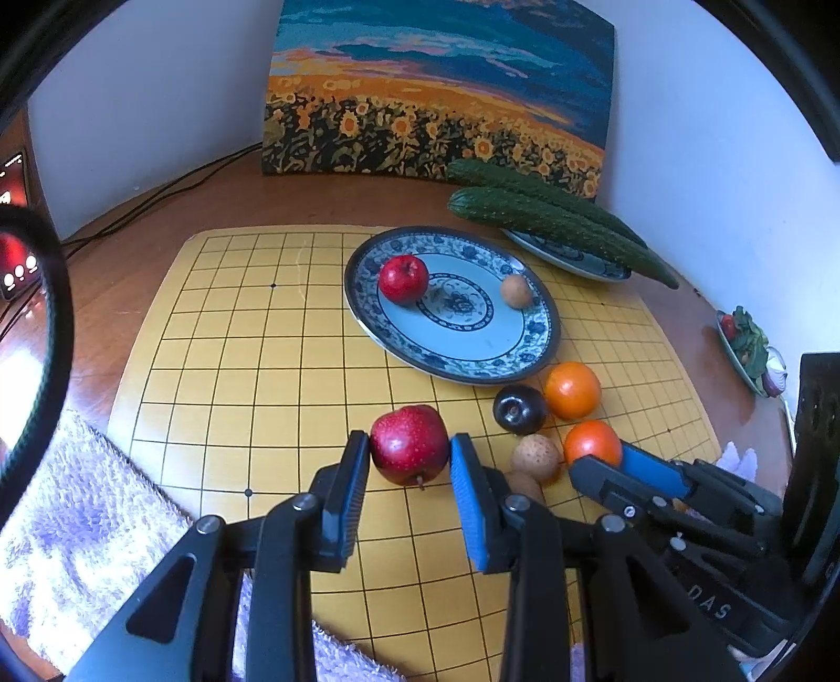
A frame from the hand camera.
If you crop this photo from the top edge downward, is the brown fruit @ [515, 290] the last of the two to be cut away, compared with the sunflower painting @ [430, 104]?
Yes
If the two were slid sideways, each keeping its distance from the camera, until they overlapped in the picture, which of the small red apple @ [402, 279] or the sunflower painting @ [430, 104] would be partly hidden?
The sunflower painting
After rotating the image 180 degrees, would the sunflower painting @ [430, 104] be shown lower than the small red apple @ [402, 279]?
Yes
